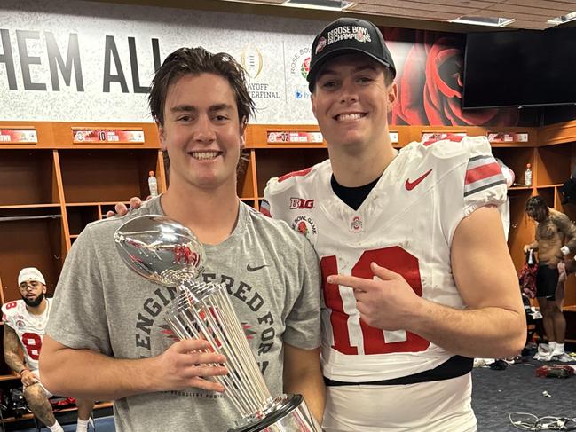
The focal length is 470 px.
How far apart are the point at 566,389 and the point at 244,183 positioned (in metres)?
3.63

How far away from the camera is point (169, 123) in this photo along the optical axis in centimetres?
113

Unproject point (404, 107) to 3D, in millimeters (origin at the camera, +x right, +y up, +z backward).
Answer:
(1502, 1399, -6020)

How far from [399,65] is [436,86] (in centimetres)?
62

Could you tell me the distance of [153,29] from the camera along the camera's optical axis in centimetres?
484

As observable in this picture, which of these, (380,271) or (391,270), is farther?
(391,270)

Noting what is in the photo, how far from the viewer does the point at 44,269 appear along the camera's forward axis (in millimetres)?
4559

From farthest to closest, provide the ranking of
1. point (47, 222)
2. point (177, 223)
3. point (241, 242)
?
point (47, 222), point (241, 242), point (177, 223)

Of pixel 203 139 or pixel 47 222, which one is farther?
pixel 47 222

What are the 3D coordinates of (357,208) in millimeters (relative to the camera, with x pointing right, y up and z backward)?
(198, 20, -1330)

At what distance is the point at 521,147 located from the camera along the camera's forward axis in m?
6.46

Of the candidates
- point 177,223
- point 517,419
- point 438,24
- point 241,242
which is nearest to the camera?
point 177,223

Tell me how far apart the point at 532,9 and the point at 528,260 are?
2.91m

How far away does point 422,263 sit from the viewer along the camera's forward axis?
1.25m

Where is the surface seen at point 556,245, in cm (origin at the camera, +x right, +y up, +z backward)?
(310, -34, -539)

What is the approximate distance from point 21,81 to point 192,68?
4046mm

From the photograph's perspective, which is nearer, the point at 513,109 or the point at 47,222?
the point at 47,222

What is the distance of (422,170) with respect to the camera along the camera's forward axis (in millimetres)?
1270

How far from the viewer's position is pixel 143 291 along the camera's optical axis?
1.04 metres

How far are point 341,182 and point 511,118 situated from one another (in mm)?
6184

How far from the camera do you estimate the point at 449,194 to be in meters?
1.21

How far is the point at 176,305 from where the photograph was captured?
34.7 inches

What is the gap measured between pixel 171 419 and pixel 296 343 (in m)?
0.36
